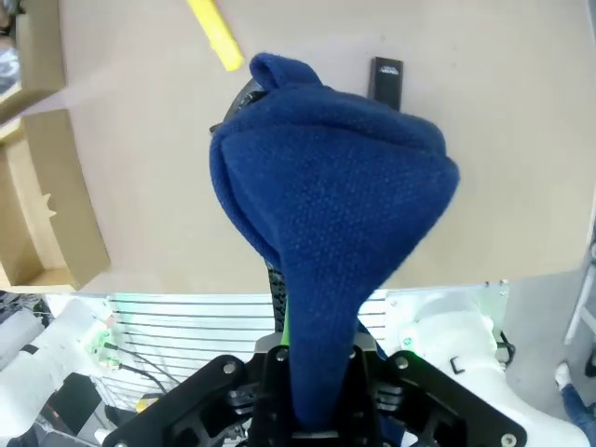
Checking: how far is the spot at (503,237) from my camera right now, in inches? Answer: About 14.3 inches.
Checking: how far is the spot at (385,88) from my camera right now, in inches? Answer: About 11.4 inches.
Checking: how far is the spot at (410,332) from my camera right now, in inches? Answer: About 21.5 inches.
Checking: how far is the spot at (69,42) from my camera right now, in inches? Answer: About 13.2 inches.
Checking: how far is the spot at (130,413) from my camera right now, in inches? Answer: About 31.2 inches.
